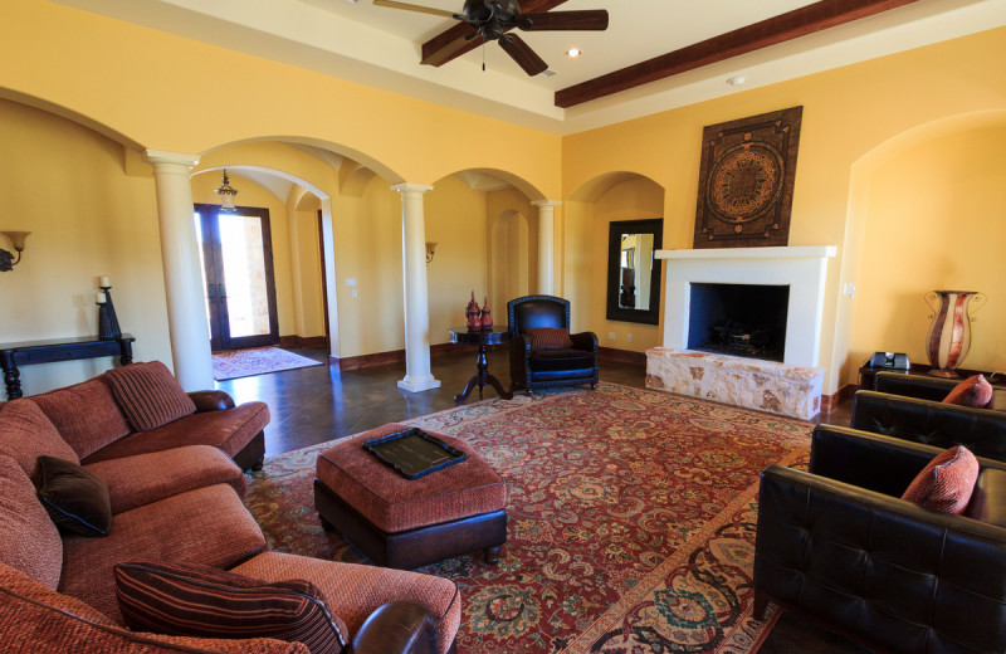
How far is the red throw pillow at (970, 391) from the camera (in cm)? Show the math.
Opposite edges: (944, 399), (992, 399)
Physical span ≈ 27.8 cm
Span in pixels = 992 - 944 = 48 px
Focal length ≈ 460 px
Depth = focal length × physical span / span in pixels = 460 × 27.8 / 48 = 266.4 cm
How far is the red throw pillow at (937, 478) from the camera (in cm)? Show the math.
Opposite edges: (958, 445), (932, 511)
Physical span ≈ 24.4 cm
Span in pixels = √((958 - 932)² + (511 - 445)²) = 71 px
Depth = focal length × physical span / span in pixels = 460 × 24.4 / 71 = 158.1 cm
